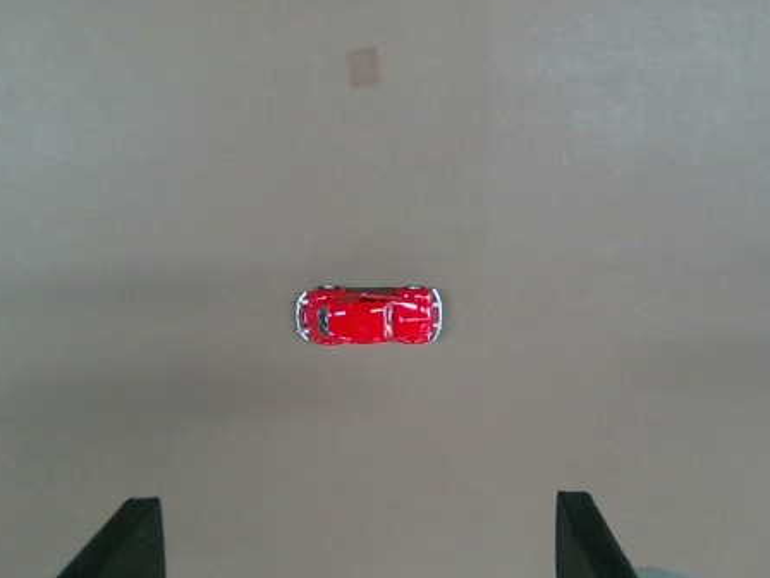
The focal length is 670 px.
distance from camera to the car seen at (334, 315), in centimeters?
52

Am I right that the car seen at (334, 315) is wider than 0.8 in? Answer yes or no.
Yes

